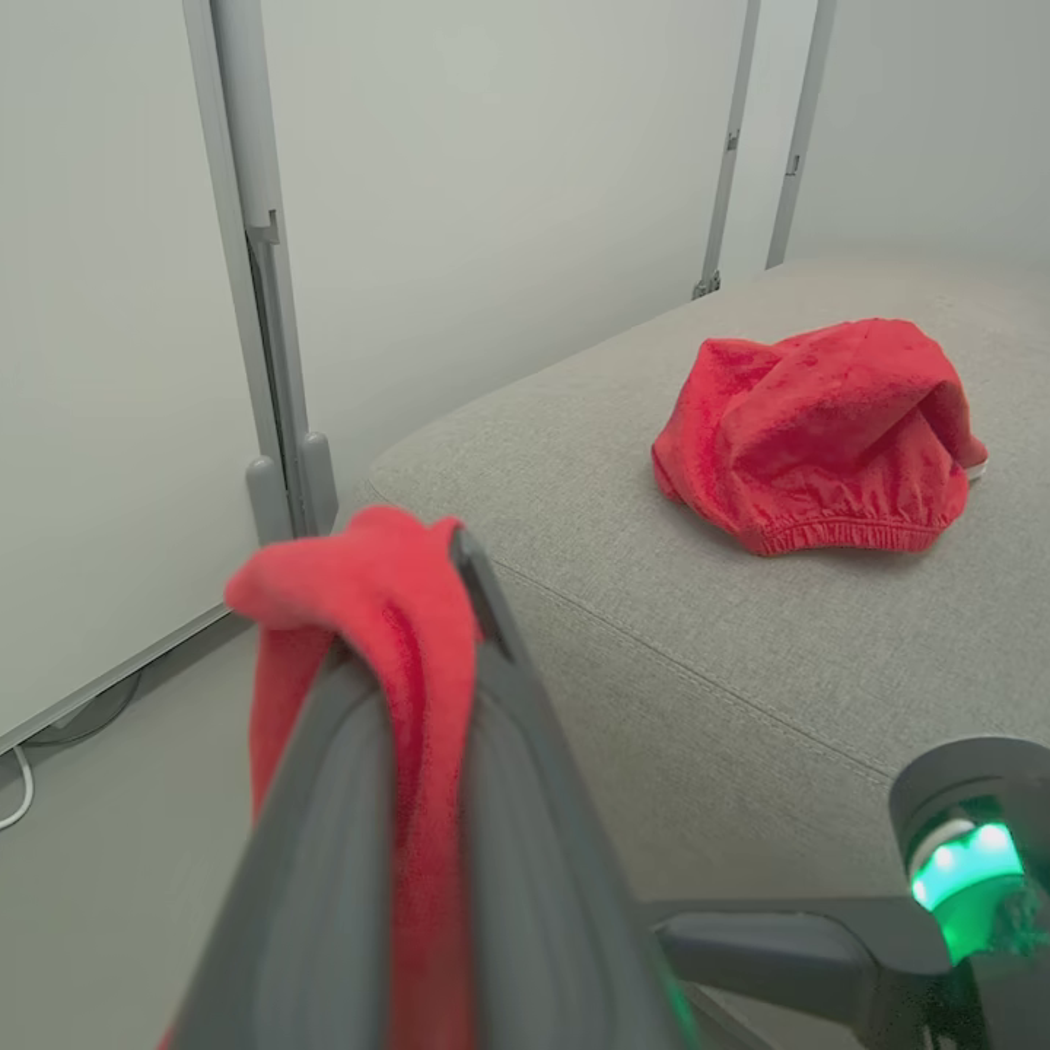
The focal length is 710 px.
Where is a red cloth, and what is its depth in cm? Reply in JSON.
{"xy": [817, 449], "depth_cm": 41.6}
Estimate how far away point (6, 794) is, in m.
0.724
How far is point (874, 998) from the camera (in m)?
0.119
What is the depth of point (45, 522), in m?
0.654
